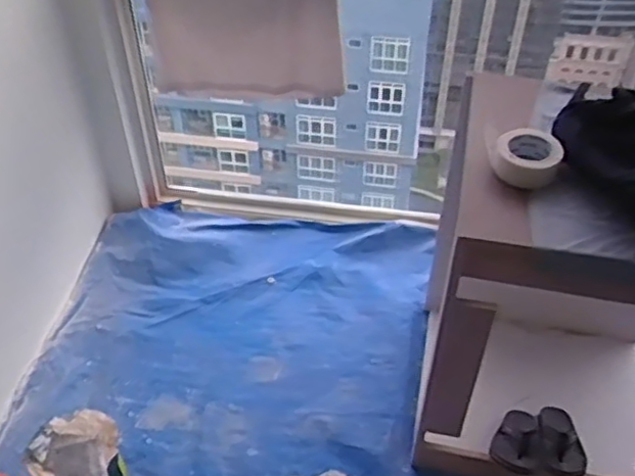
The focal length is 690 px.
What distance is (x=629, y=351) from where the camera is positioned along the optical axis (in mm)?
2028

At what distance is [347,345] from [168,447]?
544mm

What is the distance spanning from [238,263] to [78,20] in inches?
31.51

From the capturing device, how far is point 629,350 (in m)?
2.023

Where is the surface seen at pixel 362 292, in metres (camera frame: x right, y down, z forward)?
(0.133, 0.162, 2.047)

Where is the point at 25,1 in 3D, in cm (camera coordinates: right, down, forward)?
(-72.4, -58.6, 169.9)

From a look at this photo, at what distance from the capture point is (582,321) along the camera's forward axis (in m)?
1.952

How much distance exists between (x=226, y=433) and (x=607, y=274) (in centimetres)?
101.1

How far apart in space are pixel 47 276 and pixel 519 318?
134.7 cm

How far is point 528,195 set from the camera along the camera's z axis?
119.8 centimetres

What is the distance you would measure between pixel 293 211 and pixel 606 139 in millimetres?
1145

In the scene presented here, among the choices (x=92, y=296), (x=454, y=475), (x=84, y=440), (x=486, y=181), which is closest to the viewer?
(x=486, y=181)

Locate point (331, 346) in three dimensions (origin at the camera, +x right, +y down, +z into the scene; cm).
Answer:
(4.0, 30.3, 192.5)

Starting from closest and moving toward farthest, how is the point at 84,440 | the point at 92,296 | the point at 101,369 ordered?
1. the point at 84,440
2. the point at 101,369
3. the point at 92,296

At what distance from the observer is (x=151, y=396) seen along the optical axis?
176.5 cm

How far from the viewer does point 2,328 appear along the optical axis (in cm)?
181.4

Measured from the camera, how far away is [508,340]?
2025 millimetres

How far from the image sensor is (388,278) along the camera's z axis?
2085 millimetres

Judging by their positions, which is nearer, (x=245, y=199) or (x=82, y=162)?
(x=82, y=162)

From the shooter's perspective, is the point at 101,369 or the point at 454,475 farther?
the point at 101,369

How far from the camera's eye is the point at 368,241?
6.829 feet

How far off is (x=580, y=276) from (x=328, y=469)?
2.602 feet

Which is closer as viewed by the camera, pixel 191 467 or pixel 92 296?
pixel 191 467
